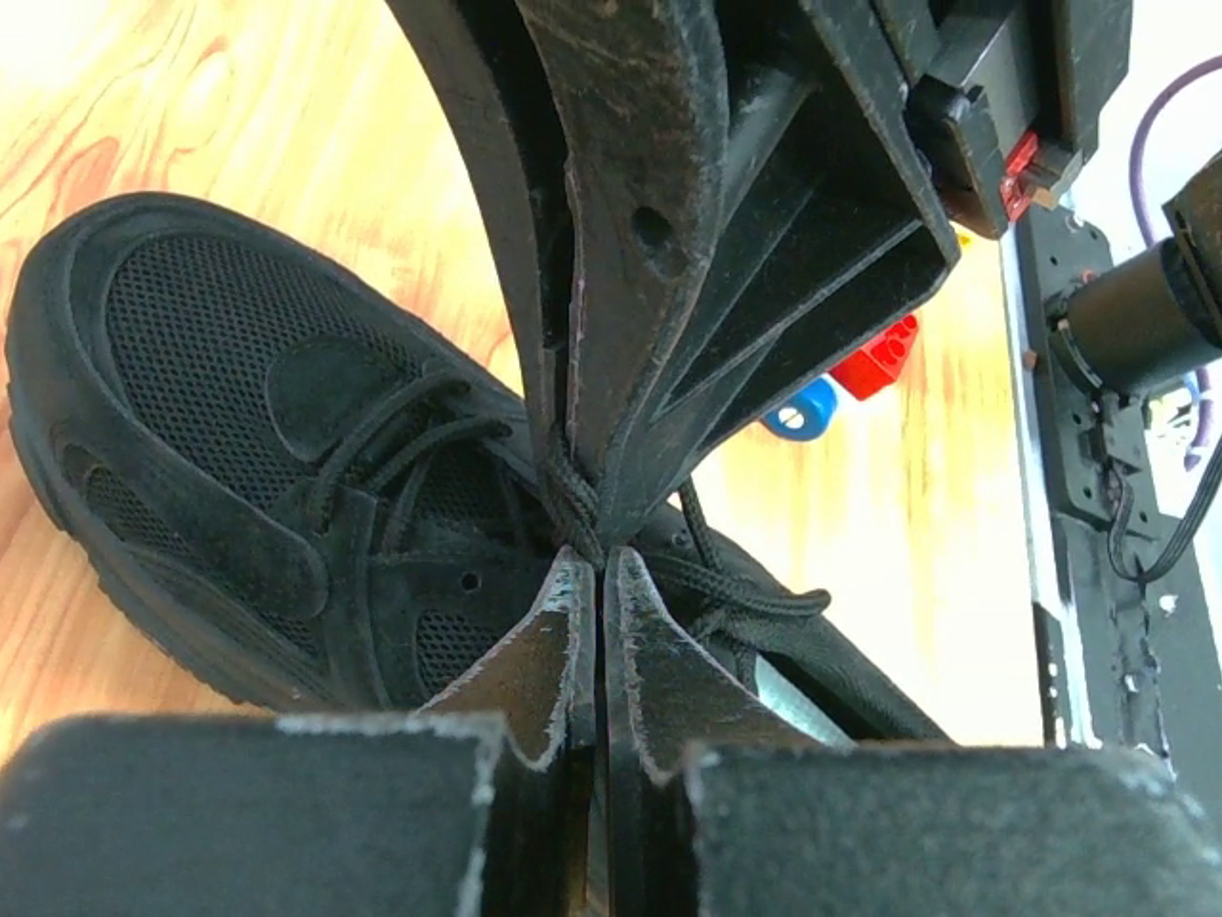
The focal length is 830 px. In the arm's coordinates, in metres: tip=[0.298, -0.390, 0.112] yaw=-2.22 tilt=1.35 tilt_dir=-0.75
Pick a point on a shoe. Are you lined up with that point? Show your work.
Shoe: pixel (277, 453)
Spot straight below the gripper: (460, 666)
Error right in the picture ≈ -0.057 m
Error up in the picture ≈ 0.023 m
Picture right, in the arm's axes = (cos(yaw), sin(yaw)) = (cos(-2.22), sin(-2.22)) = (-0.605, -0.797)
Picture up, in the arm's axes = (-sin(yaw), cos(yaw)) = (0.797, -0.605)
Move = error right * picture right + error up * picture up = -0.057 * (-0.605, -0.797) + 0.023 * (0.797, -0.605) = (0.053, 0.032) m
Goal = tip + move = (0.298, -0.390) + (0.053, 0.032) = (0.351, -0.358) m
Length of the move = sqrt(0.053^2 + 0.032^2) = 0.062 m
Lined up (within 0.02 m)? 0.062 >= 0.02, so no
